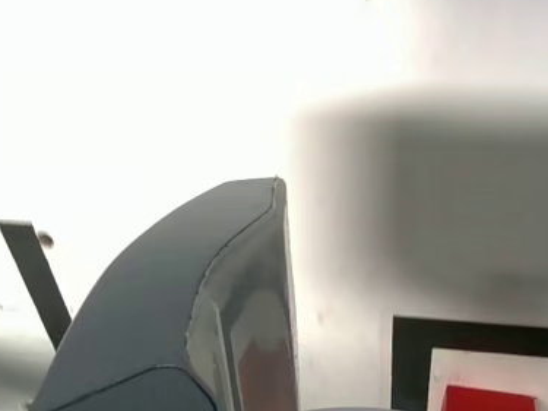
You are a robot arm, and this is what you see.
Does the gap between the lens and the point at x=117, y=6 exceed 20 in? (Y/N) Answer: N
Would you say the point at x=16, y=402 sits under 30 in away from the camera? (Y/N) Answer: Y
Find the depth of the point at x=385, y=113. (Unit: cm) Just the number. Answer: 20.6
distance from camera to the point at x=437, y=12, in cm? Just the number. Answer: 18.4
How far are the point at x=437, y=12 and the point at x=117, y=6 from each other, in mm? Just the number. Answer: 112
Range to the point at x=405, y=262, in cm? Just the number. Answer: 23.7
